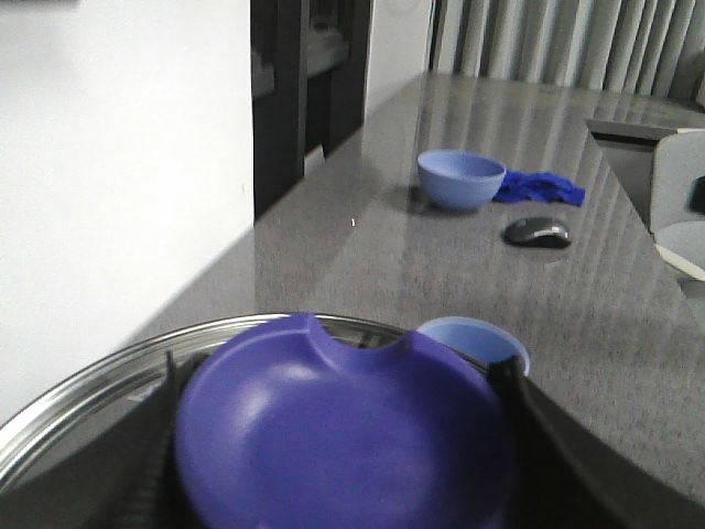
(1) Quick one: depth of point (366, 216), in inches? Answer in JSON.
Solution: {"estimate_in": 33.5}
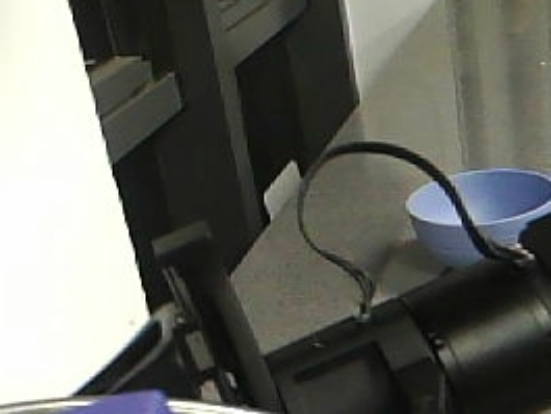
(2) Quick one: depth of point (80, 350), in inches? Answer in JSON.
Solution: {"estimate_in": 31.9}
